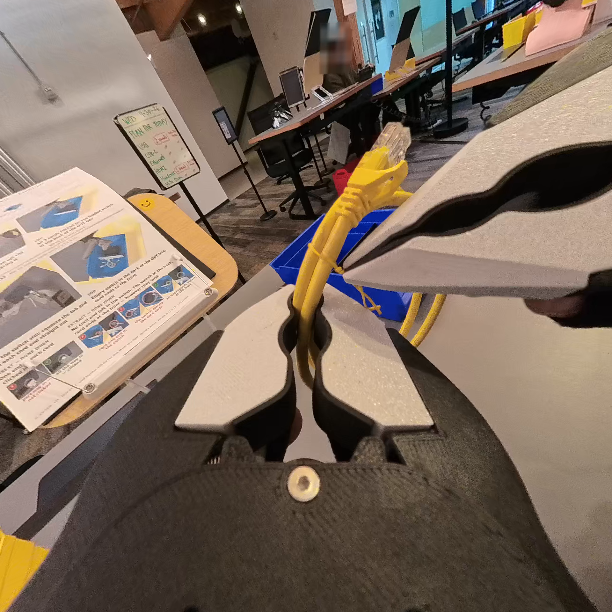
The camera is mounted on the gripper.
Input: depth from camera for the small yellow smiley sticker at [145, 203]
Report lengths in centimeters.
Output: 44.2 centimeters
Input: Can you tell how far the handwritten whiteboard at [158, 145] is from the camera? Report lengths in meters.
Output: 1.239 meters
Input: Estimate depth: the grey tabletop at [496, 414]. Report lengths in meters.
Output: 0.294 meters
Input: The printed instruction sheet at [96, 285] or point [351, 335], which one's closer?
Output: point [351, 335]
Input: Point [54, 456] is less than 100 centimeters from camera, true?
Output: yes
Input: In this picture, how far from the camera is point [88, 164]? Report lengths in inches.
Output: 133.3 inches
